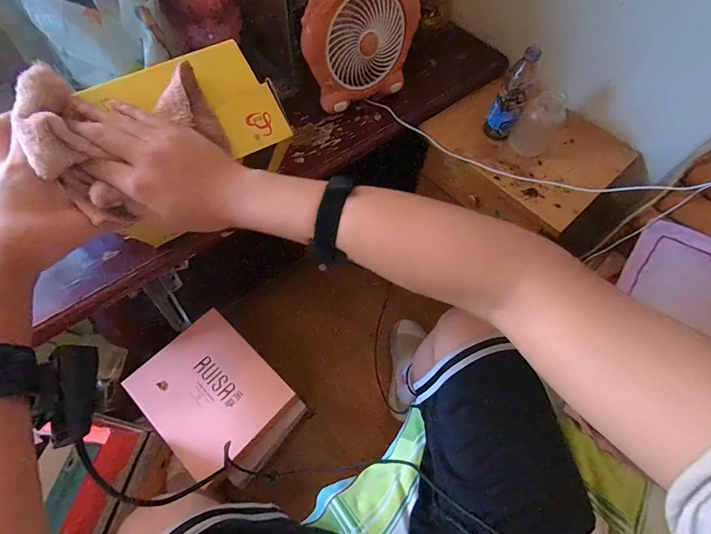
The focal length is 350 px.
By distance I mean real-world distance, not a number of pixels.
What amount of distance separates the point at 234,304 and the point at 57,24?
688 mm

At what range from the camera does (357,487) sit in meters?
0.567

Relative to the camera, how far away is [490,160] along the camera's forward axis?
821mm

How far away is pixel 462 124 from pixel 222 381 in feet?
2.663

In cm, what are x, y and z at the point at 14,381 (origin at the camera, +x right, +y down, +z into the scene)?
(-21.5, 7.2, 22.2)

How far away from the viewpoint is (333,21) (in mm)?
644

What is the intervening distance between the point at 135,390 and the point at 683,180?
1144mm

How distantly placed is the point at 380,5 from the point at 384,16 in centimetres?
2.5

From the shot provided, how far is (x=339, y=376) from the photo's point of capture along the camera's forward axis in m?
1.008

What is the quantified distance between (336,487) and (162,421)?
40.1 centimetres

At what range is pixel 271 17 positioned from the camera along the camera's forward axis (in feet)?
2.514

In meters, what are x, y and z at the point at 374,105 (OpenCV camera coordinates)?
(0.044, -0.378, 0.822)

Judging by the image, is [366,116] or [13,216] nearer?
[13,216]

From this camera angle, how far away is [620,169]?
81.4 centimetres

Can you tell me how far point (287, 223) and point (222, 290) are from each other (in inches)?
30.72

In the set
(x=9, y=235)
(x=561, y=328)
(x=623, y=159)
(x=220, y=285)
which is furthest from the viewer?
(x=220, y=285)

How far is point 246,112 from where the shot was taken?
0.374 metres

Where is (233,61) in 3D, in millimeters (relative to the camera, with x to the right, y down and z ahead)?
(-129, -217, 370)

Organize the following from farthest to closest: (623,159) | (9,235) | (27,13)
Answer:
1. (623,159)
2. (27,13)
3. (9,235)

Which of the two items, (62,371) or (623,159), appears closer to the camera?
(62,371)

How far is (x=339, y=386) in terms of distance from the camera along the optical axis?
3.284 feet

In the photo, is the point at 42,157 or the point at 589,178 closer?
the point at 42,157

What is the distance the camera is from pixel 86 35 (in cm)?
60.3
